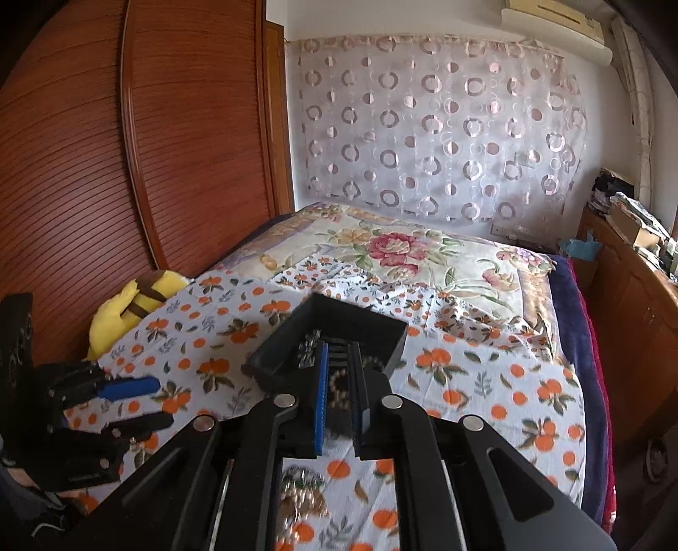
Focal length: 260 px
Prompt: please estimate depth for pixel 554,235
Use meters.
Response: approximately 1.47 m

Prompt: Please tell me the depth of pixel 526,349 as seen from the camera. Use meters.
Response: approximately 0.51 m

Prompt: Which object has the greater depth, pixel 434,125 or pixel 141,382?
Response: pixel 434,125

